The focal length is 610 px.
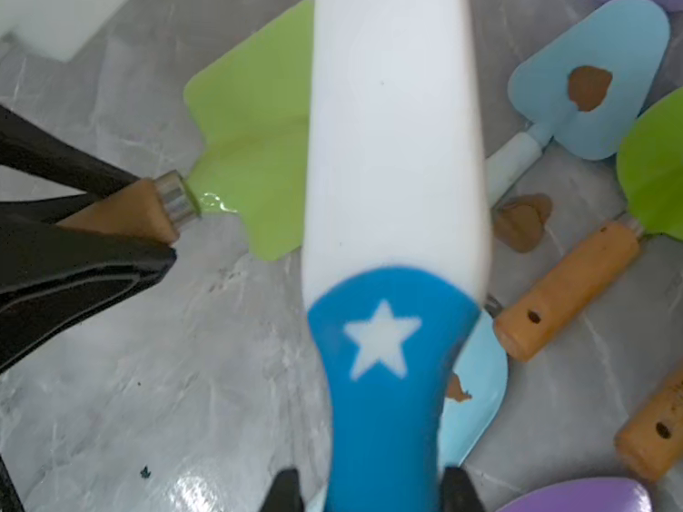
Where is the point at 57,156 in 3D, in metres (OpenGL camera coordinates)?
(-0.081, 0.028, -0.176)

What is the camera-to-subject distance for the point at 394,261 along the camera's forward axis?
10.5cm

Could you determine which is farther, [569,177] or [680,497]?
[569,177]

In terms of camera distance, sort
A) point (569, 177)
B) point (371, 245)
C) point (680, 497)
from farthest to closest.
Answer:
point (569, 177), point (680, 497), point (371, 245)

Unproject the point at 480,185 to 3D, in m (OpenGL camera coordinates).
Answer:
(0.025, 0.012, -0.109)

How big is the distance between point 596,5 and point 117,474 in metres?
0.374

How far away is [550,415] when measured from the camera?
0.988 feet

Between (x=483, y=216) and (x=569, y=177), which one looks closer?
(x=483, y=216)

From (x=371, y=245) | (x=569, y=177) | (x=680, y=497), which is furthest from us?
(x=569, y=177)

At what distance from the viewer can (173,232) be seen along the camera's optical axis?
196 mm

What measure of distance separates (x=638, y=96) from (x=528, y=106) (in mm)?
59

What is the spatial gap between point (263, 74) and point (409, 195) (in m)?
0.111

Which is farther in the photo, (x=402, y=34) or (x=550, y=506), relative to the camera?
(x=550, y=506)

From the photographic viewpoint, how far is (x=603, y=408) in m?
0.295

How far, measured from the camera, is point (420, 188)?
0.109 m

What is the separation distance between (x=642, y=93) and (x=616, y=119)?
19 millimetres

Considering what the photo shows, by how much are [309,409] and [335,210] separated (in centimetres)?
23.7

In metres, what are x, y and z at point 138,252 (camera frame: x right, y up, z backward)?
(-0.058, 0.002, -0.181)

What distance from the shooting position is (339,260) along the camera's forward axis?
0.108 metres

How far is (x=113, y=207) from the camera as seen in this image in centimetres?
19.2

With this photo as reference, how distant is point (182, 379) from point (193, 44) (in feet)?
0.725

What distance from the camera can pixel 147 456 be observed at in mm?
354

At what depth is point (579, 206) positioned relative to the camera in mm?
324
